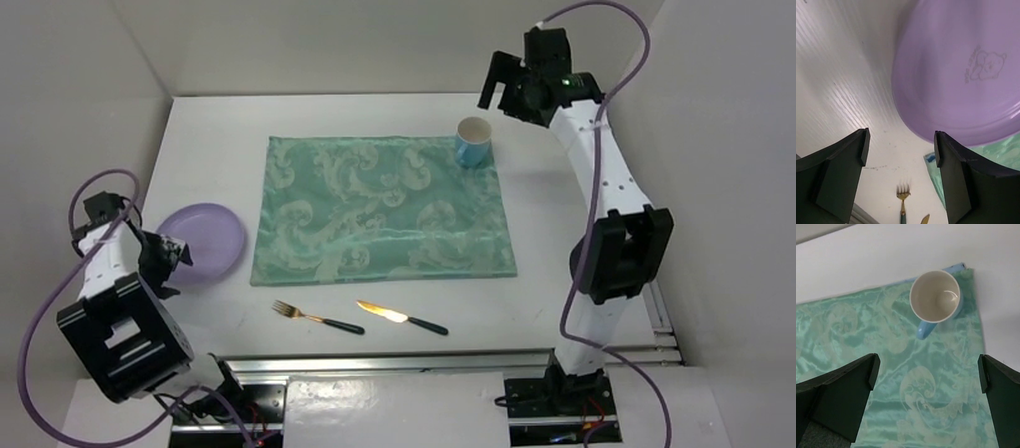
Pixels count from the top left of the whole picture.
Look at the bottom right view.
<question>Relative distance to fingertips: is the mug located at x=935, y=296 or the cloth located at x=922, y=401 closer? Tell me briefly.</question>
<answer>The mug is nearest.</answer>
